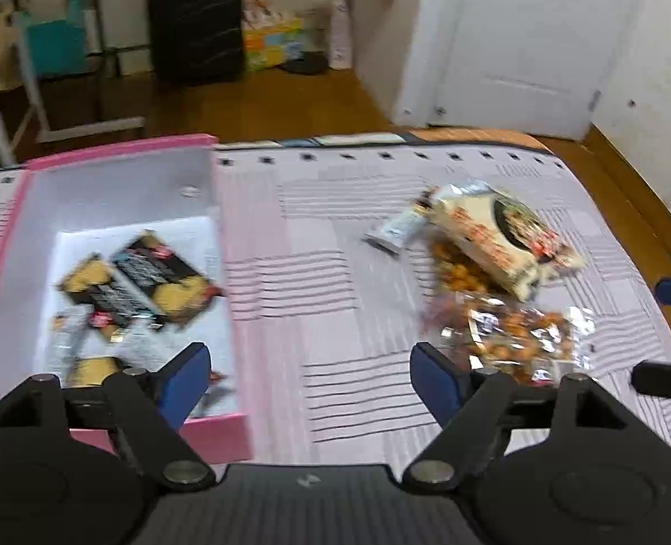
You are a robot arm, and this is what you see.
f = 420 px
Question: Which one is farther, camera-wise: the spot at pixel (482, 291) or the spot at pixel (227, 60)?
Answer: spot at pixel (227, 60)

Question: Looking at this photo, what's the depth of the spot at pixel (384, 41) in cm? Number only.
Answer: 137.9

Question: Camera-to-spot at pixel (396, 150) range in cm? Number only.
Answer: 58.9

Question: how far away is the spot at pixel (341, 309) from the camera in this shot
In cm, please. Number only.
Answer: 40.4

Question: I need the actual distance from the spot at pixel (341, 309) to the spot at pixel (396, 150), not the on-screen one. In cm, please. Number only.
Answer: 29.3

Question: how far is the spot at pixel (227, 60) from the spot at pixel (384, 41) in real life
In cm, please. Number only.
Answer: 60.5

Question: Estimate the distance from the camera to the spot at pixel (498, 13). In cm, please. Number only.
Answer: 115.0

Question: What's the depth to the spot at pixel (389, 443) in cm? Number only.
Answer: 32.7

